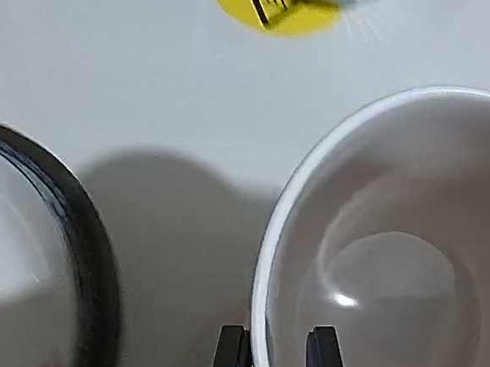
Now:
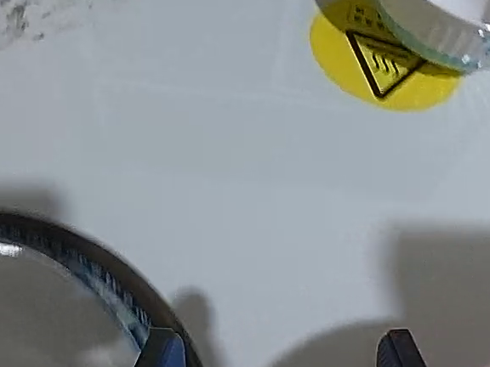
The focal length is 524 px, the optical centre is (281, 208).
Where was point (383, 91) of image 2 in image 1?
[270, 20]
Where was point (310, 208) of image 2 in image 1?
[202, 114]
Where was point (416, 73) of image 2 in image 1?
[301, 6]
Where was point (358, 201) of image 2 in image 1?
[243, 109]
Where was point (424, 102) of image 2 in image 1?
[306, 30]
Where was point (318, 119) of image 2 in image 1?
[212, 43]
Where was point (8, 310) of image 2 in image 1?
out of view
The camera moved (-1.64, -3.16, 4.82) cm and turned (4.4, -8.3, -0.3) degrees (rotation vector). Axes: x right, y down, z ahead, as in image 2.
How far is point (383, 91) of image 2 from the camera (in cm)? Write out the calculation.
Same point in image 1: (270, 20)
Lens distortion: too large to triangulate
Depth by eye ≈ 29.7 cm
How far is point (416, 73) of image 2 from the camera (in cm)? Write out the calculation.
Same point in image 1: (301, 6)
Lens distortion: too large to triangulate
Depth by eye ≈ 30.7 cm
